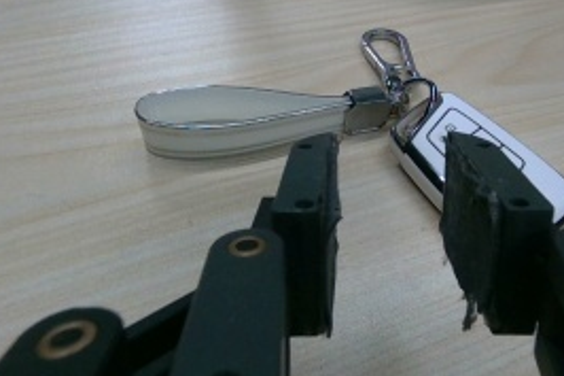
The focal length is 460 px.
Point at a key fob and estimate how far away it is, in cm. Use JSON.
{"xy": [420, 130], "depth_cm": 16.2}
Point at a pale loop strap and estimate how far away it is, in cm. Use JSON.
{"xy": [213, 122], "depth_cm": 15.3}
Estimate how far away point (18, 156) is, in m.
0.152
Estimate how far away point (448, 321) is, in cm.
13.3
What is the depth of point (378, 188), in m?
0.162
